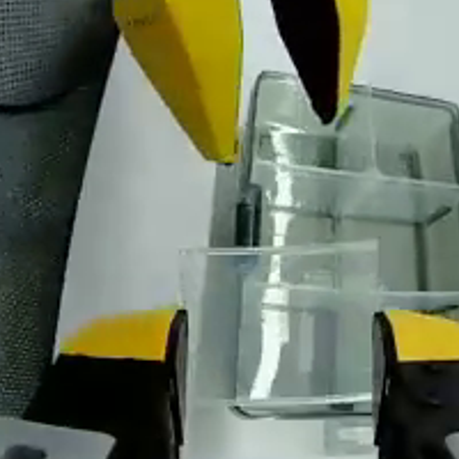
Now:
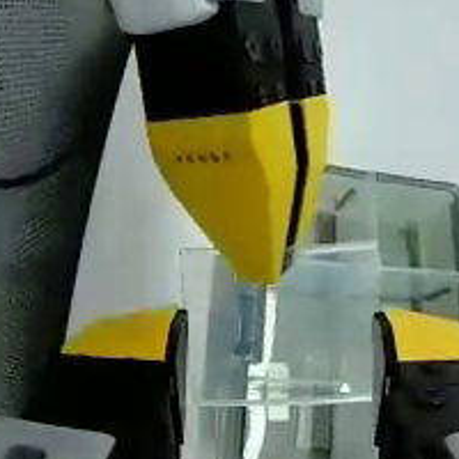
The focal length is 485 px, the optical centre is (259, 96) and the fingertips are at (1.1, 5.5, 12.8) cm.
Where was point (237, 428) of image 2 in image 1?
[234, 340]
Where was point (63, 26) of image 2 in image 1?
out of view
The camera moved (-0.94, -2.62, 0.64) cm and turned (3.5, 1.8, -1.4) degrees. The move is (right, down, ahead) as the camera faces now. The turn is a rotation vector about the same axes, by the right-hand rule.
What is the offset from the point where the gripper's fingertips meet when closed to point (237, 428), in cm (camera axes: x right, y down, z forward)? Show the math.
In image 1: (234, 340)
Lens distortion: too large to triangulate
Estimated depth ~ 16.1 cm
Right of the camera ~ -0.9 cm
Down from the camera ~ 13.3 cm
From the fingertips = (right, down, depth) - fingertips = (-0.9, 13.3, 16.1) - (1.1, 5.5, 12.8) = (-2.0, 7.8, 3.3) cm
Is that point where the fingertips would close? no
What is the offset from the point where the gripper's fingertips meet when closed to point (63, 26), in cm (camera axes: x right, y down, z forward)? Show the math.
In image 1: out of view, so can't triangulate
Estimated depth ~ 27.7 cm
Right of the camera ~ -12.0 cm
Down from the camera ~ -4.3 cm
From the fingertips = (right, down, depth) - fingertips = (-12.0, -4.3, 27.7) - (1.1, 5.5, 12.8) = (-13.1, -9.8, 14.9) cm
Is that point where the fingertips would close? no
